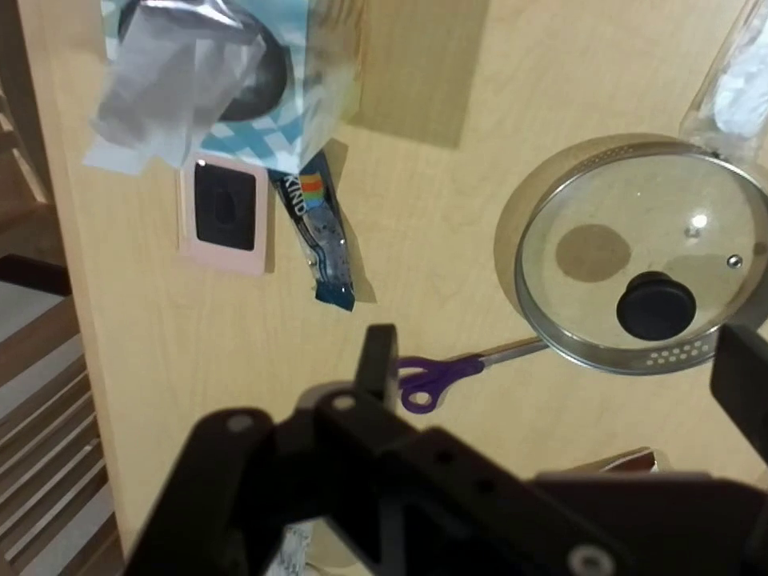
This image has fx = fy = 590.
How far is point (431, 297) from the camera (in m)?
0.540
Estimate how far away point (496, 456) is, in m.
0.648
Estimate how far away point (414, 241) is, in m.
0.509
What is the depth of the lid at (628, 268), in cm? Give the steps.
Real span: about 20.6 cm
Edges: (535, 328), (759, 187)
Span in the image = sqrt((759 - 535)^2 + (328 - 187)^2) = 265 px
Depth = focal length * real span / span in the image = 590 * 20.6 / 265 = 45.9 cm
